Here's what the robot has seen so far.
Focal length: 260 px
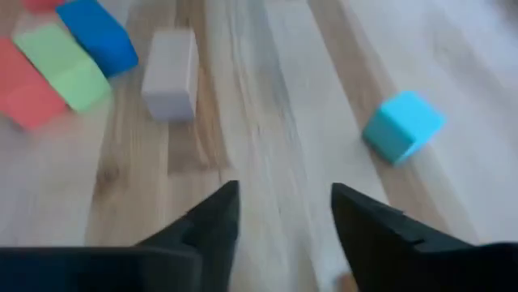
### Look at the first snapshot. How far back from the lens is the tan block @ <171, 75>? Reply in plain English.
Its depth is about 0.169 m.

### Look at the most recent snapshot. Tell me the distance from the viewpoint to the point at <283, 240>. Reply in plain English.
Estimated at 0.145 m.

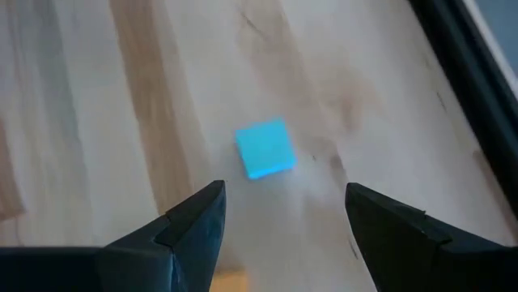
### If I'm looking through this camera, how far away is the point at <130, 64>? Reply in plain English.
Approximately 0.208 m.

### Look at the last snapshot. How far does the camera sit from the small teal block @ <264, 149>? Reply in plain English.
I'd estimate 0.163 m.

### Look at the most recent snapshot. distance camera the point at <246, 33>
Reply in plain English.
It's roughly 0.208 m from the lens.

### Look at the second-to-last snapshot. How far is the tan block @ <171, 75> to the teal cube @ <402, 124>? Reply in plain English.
Approximately 0.146 m.

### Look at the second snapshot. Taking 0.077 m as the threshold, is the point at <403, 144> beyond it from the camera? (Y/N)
Y

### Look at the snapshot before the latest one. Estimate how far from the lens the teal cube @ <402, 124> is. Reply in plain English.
0.152 m.

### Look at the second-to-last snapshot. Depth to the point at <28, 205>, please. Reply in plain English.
The depth is 0.153 m.

